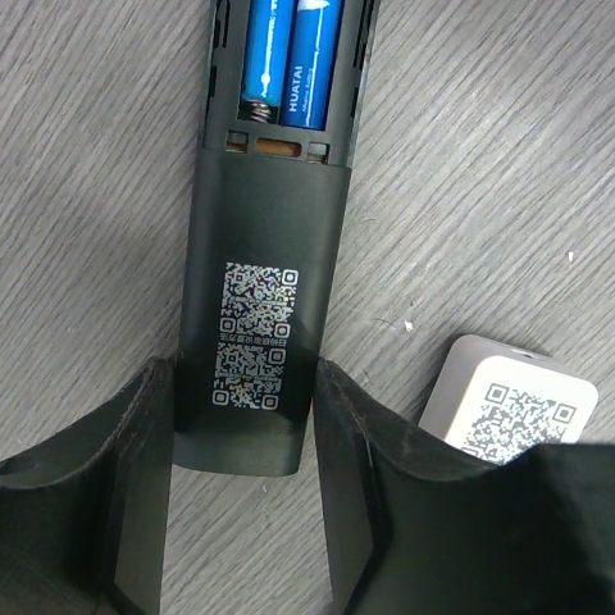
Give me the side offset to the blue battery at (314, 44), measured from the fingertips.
Right: 1.7 centimetres
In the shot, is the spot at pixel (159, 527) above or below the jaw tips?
Below
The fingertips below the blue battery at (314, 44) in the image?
Yes
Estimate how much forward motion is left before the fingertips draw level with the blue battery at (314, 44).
4.2 centimetres
